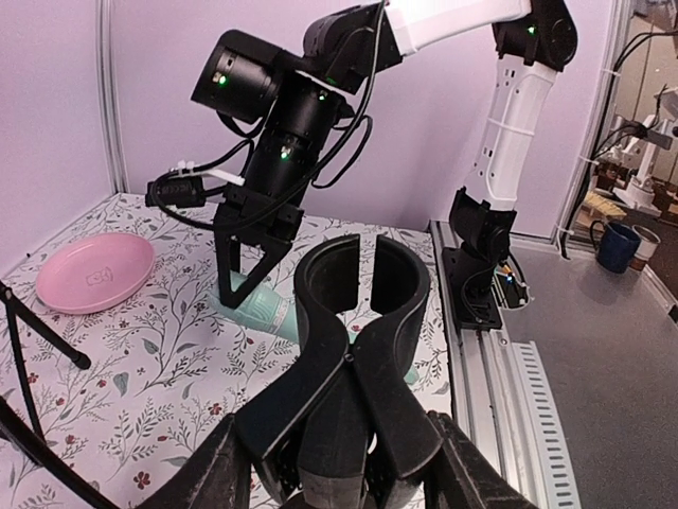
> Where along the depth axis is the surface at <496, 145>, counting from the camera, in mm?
395mm
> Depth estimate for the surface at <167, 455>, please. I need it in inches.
10.7in
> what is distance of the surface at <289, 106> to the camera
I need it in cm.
28.1cm
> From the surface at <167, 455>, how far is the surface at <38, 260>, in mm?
462mm
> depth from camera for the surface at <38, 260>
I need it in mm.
489mm
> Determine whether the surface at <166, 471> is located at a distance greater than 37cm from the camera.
No
